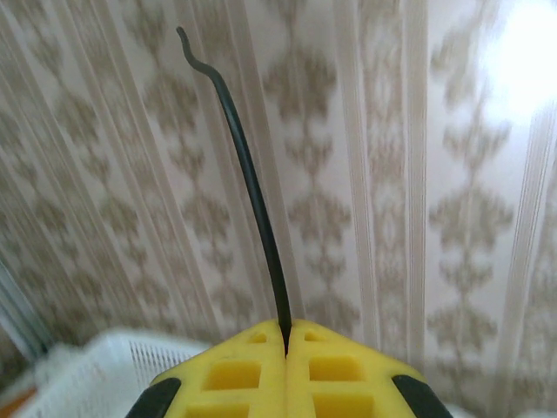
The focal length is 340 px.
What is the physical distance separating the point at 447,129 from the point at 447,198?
6.3cm

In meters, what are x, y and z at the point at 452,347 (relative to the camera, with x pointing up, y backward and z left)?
(-0.155, -0.379, -0.192)

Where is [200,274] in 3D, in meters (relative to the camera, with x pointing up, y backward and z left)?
(-0.090, -0.463, 0.110)

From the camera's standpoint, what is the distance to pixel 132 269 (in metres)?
0.51

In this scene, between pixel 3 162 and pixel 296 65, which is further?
pixel 3 162

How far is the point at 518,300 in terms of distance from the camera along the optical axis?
1.070ft

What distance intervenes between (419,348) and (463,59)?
12.28 inches

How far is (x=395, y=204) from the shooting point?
1.057 feet

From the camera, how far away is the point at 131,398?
1.755 feet

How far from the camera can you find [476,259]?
321 mm

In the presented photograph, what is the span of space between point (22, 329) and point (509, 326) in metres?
0.83

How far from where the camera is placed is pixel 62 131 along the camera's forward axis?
0.42 m

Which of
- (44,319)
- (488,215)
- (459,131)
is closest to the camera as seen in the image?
(459,131)

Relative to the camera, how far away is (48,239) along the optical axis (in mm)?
547

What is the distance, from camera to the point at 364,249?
358mm

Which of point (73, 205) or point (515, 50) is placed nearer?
point (515, 50)

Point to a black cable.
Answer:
(247, 165)

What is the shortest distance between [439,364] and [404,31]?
35.9 centimetres
